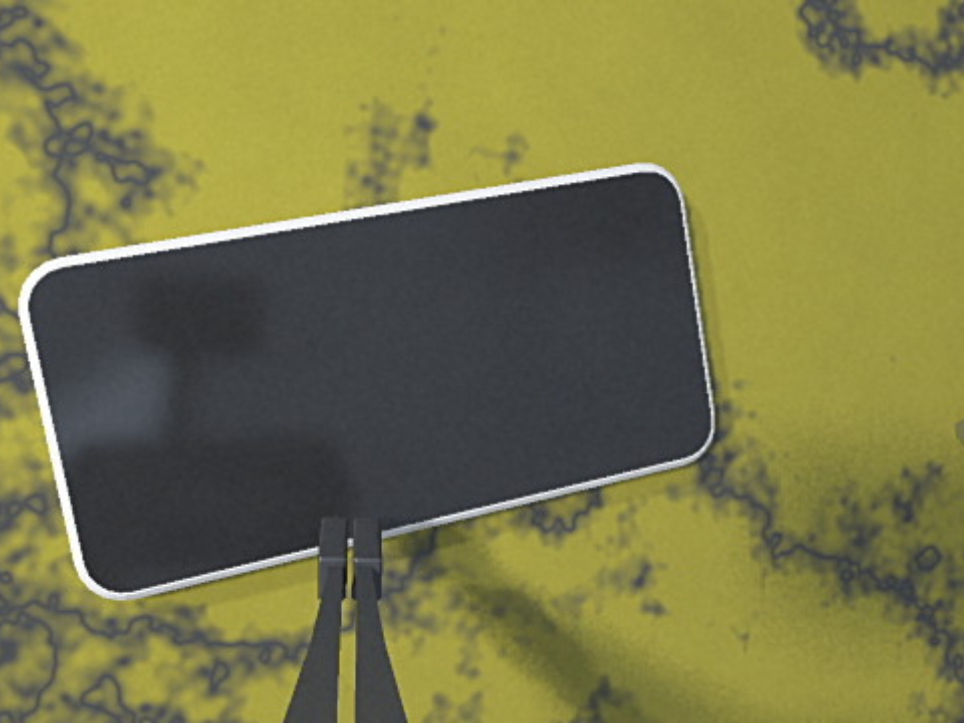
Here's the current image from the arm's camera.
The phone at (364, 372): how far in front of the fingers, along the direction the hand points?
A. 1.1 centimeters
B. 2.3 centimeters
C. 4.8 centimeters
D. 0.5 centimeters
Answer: B. 2.3 centimeters
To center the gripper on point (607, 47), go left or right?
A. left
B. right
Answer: B. right
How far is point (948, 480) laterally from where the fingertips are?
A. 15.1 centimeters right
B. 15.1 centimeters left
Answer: A. 15.1 centimeters right
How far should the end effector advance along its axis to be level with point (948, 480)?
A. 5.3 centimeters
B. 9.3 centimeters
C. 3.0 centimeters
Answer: A. 5.3 centimeters
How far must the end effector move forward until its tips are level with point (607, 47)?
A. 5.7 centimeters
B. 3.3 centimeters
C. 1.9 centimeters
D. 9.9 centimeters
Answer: A. 5.7 centimeters
